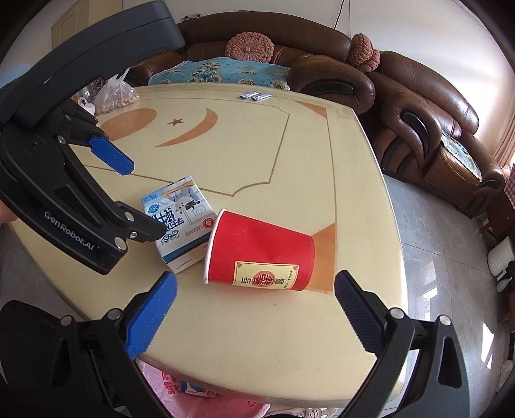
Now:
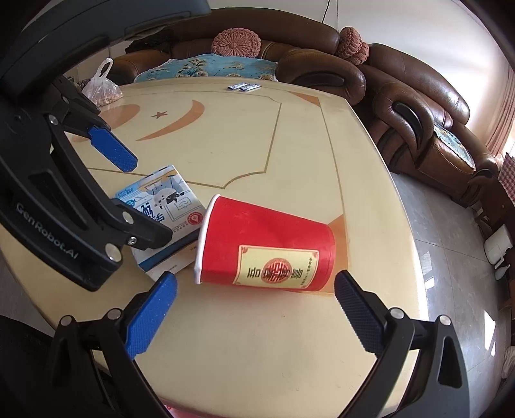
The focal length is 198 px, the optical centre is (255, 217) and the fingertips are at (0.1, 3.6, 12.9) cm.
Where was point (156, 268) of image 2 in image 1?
[175, 260]
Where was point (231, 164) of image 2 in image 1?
[240, 174]
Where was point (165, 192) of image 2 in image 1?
[184, 200]
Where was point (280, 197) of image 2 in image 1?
[281, 207]
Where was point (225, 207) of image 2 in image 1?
[228, 223]
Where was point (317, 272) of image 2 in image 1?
[297, 280]
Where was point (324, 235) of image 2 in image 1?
[306, 251]
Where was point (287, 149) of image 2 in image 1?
[291, 161]
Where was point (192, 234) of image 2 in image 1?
[205, 236]
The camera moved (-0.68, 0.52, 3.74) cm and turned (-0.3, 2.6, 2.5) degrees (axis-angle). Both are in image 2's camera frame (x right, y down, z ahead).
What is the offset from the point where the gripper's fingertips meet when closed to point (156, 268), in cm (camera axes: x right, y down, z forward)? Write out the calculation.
Same point in image 1: (175, 260)
Lens distortion: too large to triangulate
Estimated depth ≈ 12.5 cm
Right of the camera ≈ -7.0 cm
Down from the camera ≈ 3.6 cm
From the fingertips = (right, down, depth) - fingertips = (-7.0, 3.6, 12.5) - (0.1, 3.6, 12.9) = (-7.1, 0.0, -0.4) cm
Would closing now pinch that exact spot? no
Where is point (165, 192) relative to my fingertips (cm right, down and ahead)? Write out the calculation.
Same point in image 1: (184, 200)
Lens distortion: small
Corrected for the turn = (184, 200) rotated by (0.3, -2.6, -2.5) degrees = (173, 202)
Parallax in y = 202 - 192 = 10 px
Pixels from centre = 202 - 217 = -15 px
Depth = (focal length × move down - pixels from centre × move ahead) / parallax = (198 × 0.52 - (-15) × 3.74) / 10 = (102.96 - (-56.1)) / 10 = 159.06 / 10 = 15.9 cm
Right of the camera ≈ -7.8 cm
Down from the camera ≈ -2.2 cm
From the fingertips = (right, down, depth) - fingertips = (-7.8, -2.2, 15.9) - (0.1, 3.6, 12.9) = (-7.9, -5.8, 3.0) cm
Would closing now pinch that exact spot? no
